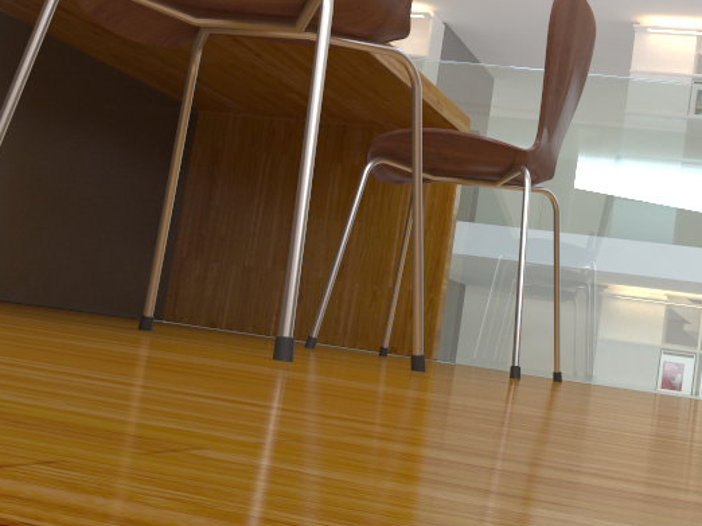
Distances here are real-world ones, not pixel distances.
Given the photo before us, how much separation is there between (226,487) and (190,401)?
0.62 ft

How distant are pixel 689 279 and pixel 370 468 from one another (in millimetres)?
2714

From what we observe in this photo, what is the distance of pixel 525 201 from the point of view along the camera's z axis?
78.7 inches

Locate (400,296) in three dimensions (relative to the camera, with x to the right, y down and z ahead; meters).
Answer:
(0.12, 0.08, 2.92)

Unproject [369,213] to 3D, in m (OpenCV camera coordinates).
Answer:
(0.05, -0.12, 2.97)

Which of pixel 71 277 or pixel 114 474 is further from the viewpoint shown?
pixel 71 277

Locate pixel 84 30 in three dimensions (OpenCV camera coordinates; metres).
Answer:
(-0.54, -0.47, 2.42)

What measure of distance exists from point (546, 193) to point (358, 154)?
822 millimetres

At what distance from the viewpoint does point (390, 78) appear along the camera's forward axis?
7.94 ft

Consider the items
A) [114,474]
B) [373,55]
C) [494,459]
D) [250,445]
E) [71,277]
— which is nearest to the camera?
[114,474]

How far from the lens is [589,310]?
114 inches

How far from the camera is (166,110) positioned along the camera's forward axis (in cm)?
300

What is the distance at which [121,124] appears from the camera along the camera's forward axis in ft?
9.24

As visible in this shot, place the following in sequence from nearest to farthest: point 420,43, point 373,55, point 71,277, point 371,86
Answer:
point 373,55 < point 371,86 < point 71,277 < point 420,43

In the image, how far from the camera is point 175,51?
248cm

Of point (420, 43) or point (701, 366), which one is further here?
point (420, 43)

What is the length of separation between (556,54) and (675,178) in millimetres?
971

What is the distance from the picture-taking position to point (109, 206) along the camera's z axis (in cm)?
282

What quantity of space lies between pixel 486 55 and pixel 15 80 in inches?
390

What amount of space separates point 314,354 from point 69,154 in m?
1.29

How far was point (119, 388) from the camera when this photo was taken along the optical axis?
40cm

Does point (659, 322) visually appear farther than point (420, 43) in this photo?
No

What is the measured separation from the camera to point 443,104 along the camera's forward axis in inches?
107
